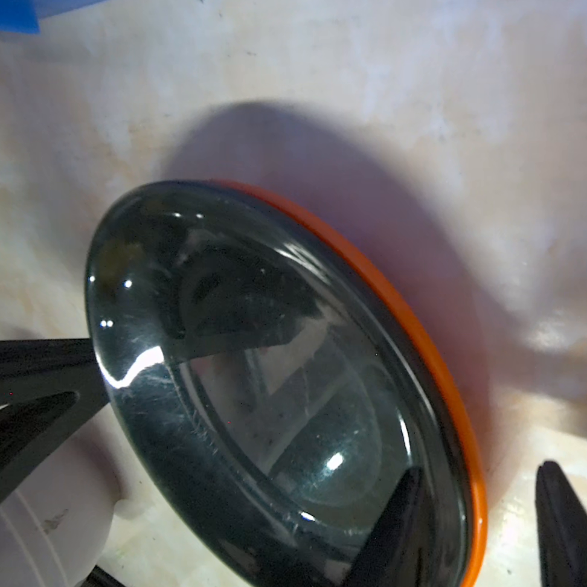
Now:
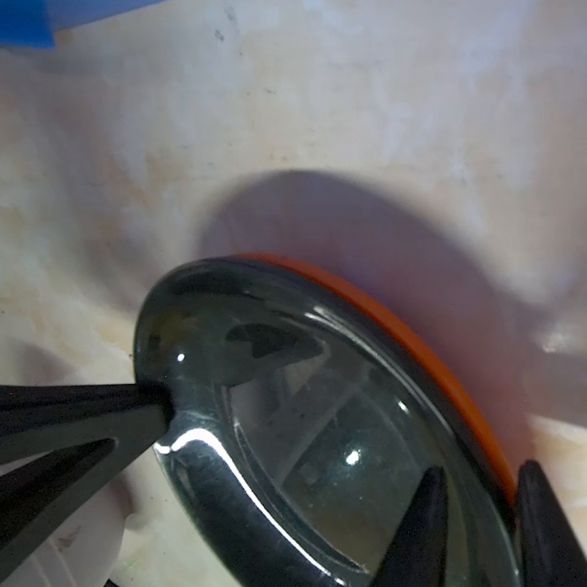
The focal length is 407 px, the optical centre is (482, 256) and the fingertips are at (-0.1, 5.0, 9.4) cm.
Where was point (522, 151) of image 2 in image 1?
[499, 103]
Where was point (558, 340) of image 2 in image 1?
[538, 301]
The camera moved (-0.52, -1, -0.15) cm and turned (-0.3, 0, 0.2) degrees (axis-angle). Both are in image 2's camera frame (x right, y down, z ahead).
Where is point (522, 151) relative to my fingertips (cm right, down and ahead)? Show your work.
In image 1: (499, 103)
Lens distortion: small
With the camera's turn undone = (499, 103) rotated by (0.3, 0, -0.2) degrees = (498, 101)
Shift in y = 101 − 151 = -50 px
Pixels from centre = 101 − 256 = -155 px
Depth = (focal length × move down − pixels from centre × move ahead) / shift = (407 × (-1) − (-155) × (-0.15)) / (-50) = (-407 − 23.25) / (-50) = -430.25 / (-50) = 8.6 cm
Right of the camera = (x − centre x) × depth / focal length = (522 − 482) × 8.6 / 407 = 0.8 cm
Down from the camera = (y − centre y) × depth / focal length = (151 − 256) × 8.6 / 407 = -2.2 cm
Offset = (right, down, depth) − fingertips = (0.8, -2.2, 8.6) − (-0.1, 5.0, 9.4) = (0.9, -7.2, -0.8) cm
Would closing now pinch that exact spot? no
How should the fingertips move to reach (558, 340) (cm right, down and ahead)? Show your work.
In image 1: (538, 301)
Lens distortion: small
With the camera's turn undone = (538, 301) rotated by (0.3, 0, -0.2) degrees = (538, 299)
Shift in y = 299 − 340 = -41 px
Pixels from centre = 299 − 256 = 43 px
Depth = (focal length × move down − pixels from centre × move ahead) / shift = (407 × (-1) − 43 × (-0.15)) / (-41) = (-407 − (-6.45)) / (-41) = -400.55 / (-41) = 9.8 cm
Right of the camera = (x − centre x) × depth / focal length = (558 − 482) × 9.8 / 407 = 1.8 cm
Down from the camera = (y − centre y) × depth / focal length = (340 − 256) × 9.8 / 407 = 2.0 cm
Offset = (right, down, depth) − fingertips = (1.8, 2.0, 9.8) − (-0.1, 5.0, 9.4) = (1.9, -3.0, 0.4) cm
Would closing now pinch that exact spot? no
